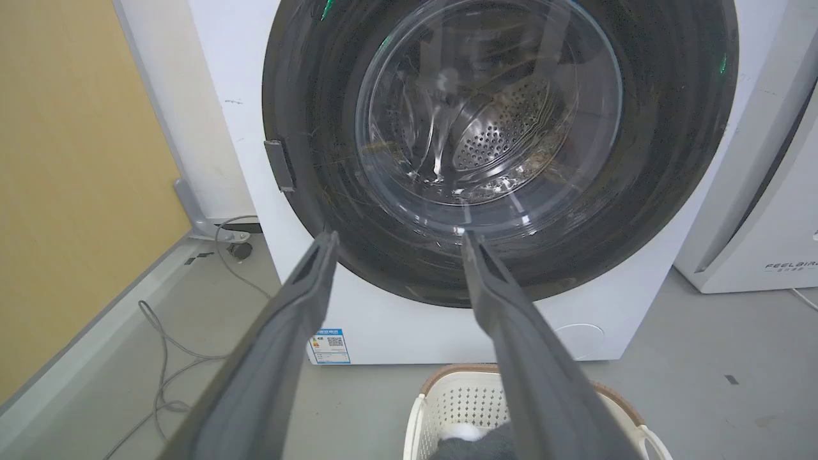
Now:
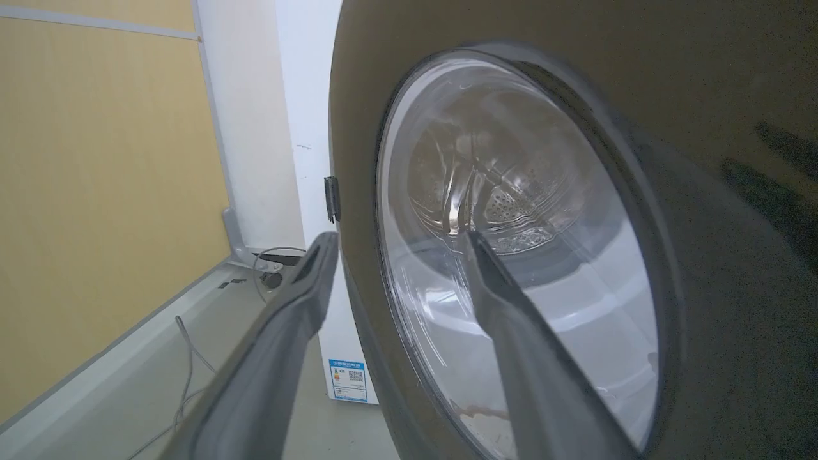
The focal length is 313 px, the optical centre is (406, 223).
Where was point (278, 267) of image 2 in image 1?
[246, 236]
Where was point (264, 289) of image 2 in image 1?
[233, 260]
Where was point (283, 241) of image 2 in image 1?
[244, 209]
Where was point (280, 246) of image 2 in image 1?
[243, 215]
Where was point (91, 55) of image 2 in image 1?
out of view
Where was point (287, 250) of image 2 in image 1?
[250, 218]
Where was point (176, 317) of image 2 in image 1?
[140, 302]
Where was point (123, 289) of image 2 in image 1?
[75, 280]
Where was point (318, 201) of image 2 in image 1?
[264, 168]
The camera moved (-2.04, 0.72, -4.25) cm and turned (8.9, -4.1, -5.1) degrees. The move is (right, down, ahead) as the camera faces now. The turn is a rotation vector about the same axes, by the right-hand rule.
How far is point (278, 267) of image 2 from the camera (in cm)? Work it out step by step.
Match in image 1: (246, 236)
Lens distortion: small
Corrected for the turn = (246, 236) rotated by (-8.9, 4.1, 5.1) degrees = (269, 271)
Shift in x = 269 - 278 = -9 px, too small to triangulate
Estimated depth ≈ 106.5 cm
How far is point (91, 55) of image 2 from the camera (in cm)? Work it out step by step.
Match in image 1: out of view, so can't triangulate
Estimated depth ≈ 61.3 cm
